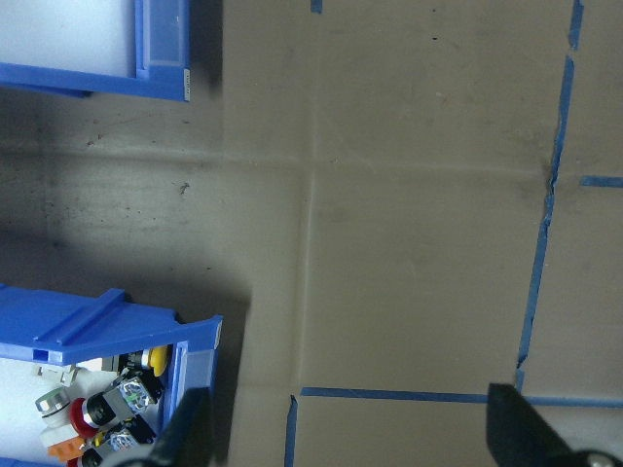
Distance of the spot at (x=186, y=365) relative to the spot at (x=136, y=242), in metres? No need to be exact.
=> It's about 0.13 m.
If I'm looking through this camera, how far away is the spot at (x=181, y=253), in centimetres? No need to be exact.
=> 44 cm or so.
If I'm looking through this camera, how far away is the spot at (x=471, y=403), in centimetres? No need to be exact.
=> About 48 cm.
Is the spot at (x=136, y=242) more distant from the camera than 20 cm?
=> yep
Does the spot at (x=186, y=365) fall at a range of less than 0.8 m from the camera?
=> yep
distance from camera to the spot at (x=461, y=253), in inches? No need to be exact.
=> That's 18 in.
